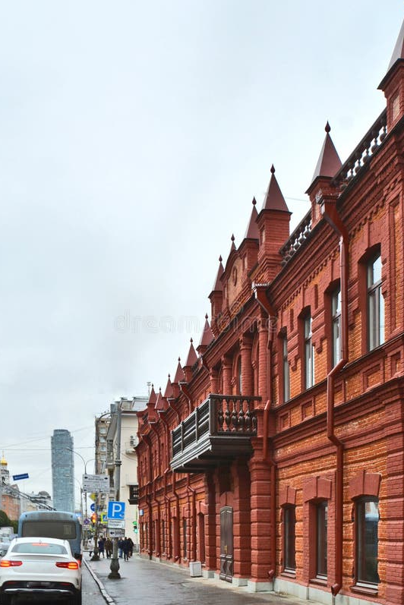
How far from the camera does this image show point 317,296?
1745 centimetres

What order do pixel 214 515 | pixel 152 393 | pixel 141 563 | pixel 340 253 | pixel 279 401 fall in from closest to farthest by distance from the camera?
pixel 340 253 → pixel 279 401 → pixel 214 515 → pixel 141 563 → pixel 152 393

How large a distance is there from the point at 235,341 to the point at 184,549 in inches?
571

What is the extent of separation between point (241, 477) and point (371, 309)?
882cm

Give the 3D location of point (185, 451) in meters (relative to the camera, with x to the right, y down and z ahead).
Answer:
(-0.49, 4.45, 24.96)

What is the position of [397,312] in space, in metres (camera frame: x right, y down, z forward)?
(3.07, 0.16, 13.15)

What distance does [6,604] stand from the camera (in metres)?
17.1

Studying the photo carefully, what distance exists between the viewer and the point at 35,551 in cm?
1658

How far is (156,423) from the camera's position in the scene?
4364cm

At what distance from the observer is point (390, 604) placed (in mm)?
12821

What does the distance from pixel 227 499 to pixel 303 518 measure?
6.20m

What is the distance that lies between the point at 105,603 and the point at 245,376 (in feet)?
23.9

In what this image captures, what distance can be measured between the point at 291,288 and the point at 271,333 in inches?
75.8

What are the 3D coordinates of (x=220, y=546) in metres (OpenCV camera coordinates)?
(0.56, 7.40, 25.22)

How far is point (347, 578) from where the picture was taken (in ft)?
49.3

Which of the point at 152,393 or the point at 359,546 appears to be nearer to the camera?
the point at 359,546

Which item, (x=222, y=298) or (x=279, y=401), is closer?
(x=279, y=401)

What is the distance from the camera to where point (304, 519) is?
1777 centimetres

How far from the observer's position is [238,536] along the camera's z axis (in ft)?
71.6

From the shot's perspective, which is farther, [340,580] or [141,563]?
[141,563]

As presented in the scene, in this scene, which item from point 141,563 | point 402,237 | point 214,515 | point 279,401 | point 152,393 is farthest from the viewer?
point 152,393

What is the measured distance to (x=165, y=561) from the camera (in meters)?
41.2

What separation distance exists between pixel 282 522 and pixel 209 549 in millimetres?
7873
